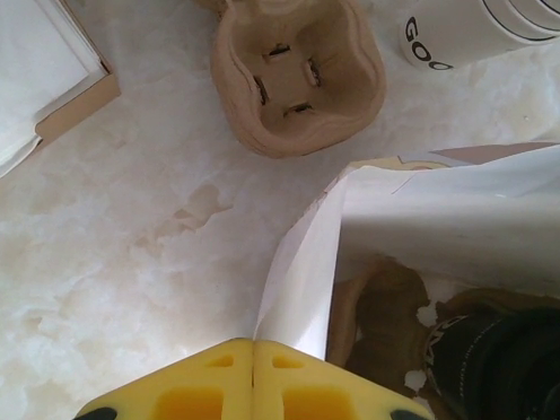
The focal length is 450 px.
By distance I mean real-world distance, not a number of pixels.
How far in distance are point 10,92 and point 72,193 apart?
8.5 centimetres

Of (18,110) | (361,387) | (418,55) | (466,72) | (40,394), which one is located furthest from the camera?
(466,72)

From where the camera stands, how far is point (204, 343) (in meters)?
0.35

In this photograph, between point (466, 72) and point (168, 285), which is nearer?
point (168, 285)

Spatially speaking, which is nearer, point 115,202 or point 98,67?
point 98,67

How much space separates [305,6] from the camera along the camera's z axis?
0.947 ft

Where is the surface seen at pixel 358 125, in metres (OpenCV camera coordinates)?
(0.051, -0.055, 0.295)

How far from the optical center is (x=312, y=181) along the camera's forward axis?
14.46 inches

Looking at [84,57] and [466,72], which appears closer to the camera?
[84,57]

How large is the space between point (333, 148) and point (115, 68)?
7.21 inches

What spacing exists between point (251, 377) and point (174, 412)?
1.4 cm

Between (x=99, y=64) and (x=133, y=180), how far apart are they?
8.9cm

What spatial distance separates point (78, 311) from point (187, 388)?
0.943ft

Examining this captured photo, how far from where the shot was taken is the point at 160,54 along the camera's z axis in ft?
1.09

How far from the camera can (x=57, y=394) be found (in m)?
0.32

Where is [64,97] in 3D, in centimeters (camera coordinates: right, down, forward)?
(-13.6, -7.1, 27.0)

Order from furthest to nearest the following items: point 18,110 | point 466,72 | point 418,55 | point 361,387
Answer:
point 466,72 > point 418,55 > point 18,110 > point 361,387

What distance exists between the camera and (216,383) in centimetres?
7.3

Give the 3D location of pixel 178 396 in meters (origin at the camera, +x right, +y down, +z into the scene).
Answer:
(-0.016, 0.030, 0.072)

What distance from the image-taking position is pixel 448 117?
0.40 meters

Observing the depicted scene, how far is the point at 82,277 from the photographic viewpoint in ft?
1.05

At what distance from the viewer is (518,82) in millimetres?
418

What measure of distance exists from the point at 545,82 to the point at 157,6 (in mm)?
357
